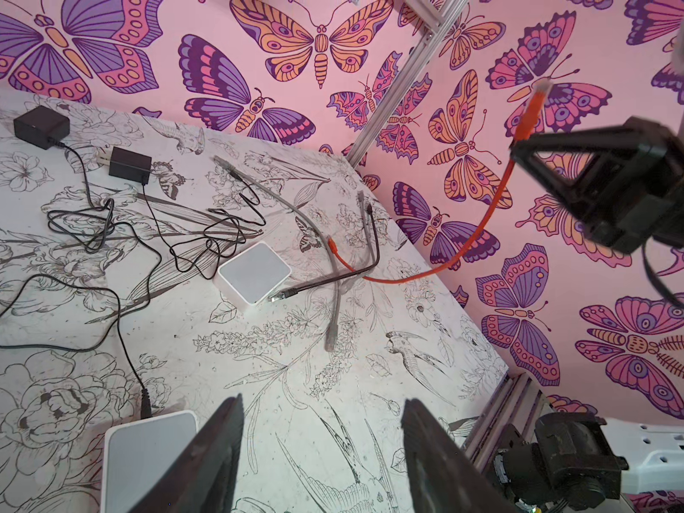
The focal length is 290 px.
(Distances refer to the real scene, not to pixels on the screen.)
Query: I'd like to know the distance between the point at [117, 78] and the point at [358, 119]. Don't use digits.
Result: Twenty-four inches
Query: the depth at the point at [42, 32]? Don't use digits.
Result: Fourteen inches
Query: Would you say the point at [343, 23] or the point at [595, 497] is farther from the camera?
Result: The point at [343, 23]
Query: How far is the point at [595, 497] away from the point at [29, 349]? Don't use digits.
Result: Twenty-five inches
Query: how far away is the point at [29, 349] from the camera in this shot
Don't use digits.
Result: Nine inches
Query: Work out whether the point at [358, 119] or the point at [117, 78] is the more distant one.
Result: The point at [358, 119]
